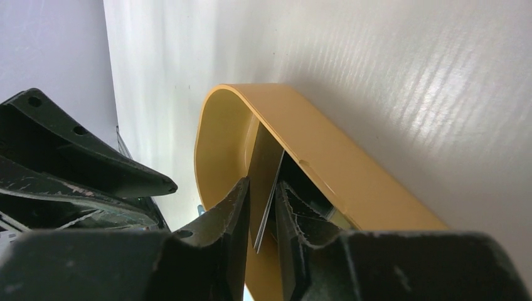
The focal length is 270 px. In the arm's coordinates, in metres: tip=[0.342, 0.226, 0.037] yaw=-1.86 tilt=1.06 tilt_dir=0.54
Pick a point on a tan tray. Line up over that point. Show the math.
Tan tray: at (376, 203)
Going straight down, the gripper lands at: (291, 173)
Offset right in the image ≈ 0.062 m
Offset up in the image ≈ 0.008 m, ignoring height (the point only appears below the landing spot because of the viewpoint)
Image right, in the arm's axes = (cos(yaw), sin(yaw)) = (cos(-1.86), sin(-1.86)) = (-0.285, -0.958)
Image up, in the arm's axes = (-sin(yaw), cos(yaw)) = (0.958, -0.285)
Move = offset right * image right + offset up * image up = 0.062 * (-0.285, -0.958) + 0.008 * (0.958, -0.285) = (-0.010, -0.062) m
Target = tip + move = (0.342, 0.226) + (-0.010, -0.062) = (0.332, 0.164) m
Length of the move = sqrt((-0.010)^2 + (-0.062)^2) = 0.063 m
Already lined up (within 0.02 m)? 0.063 >= 0.02, so no
